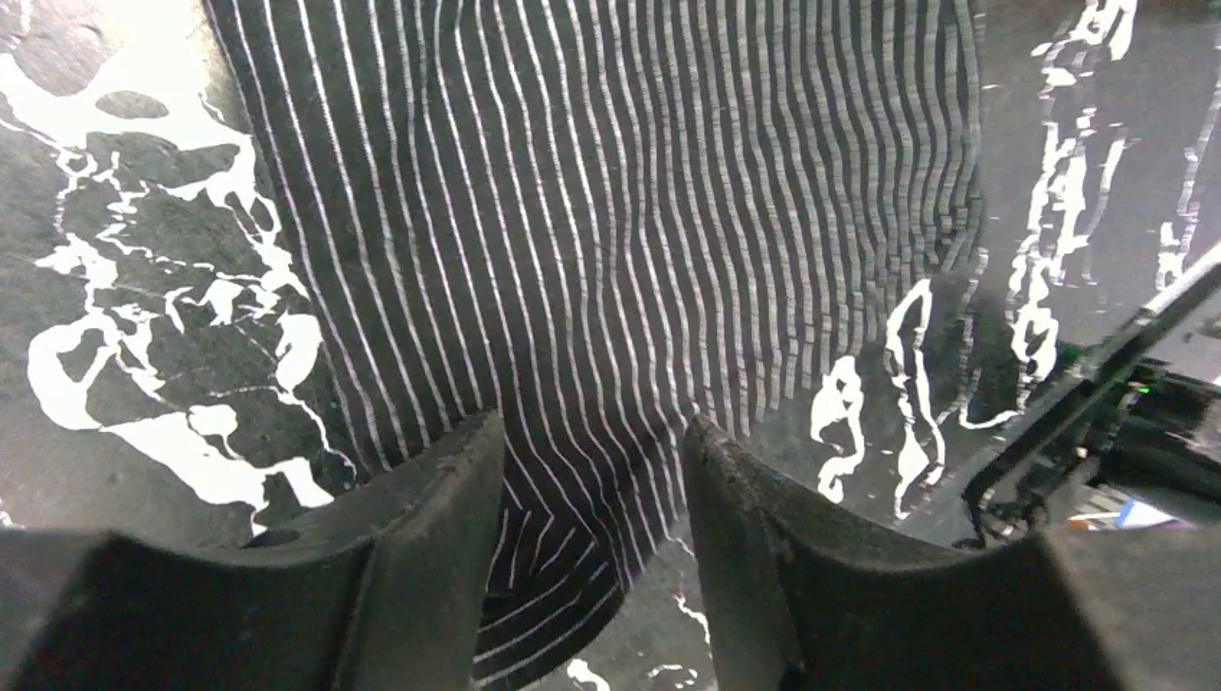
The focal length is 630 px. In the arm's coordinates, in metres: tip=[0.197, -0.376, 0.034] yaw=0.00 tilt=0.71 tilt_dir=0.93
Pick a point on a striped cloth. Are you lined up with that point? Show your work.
Striped cloth: pixel (625, 197)
Where the gripper would land if it went straight down: (563, 403)
Error right in the picture: about 0.016 m
Error up in the picture: about 0.051 m
Picture right, in the arm's axes = (cos(yaw), sin(yaw)) = (cos(0.00), sin(0.00)) = (1.000, 0.000)
Picture up, in the arm's axes = (-sin(yaw), cos(yaw)) = (0.000, 1.000)
Move = error right * picture right + error up * picture up = 0.016 * (1.000, 0.000) + 0.051 * (0.000, 1.000) = (0.016, 0.051) m
Target = tip + move = (0.197, -0.376) + (0.016, 0.051) = (0.213, -0.325) m
Length of the move = sqrt(0.016^2 + 0.051^2) = 0.053 m
Lined up (within 0.02 m)? 0.053 >= 0.02, so no
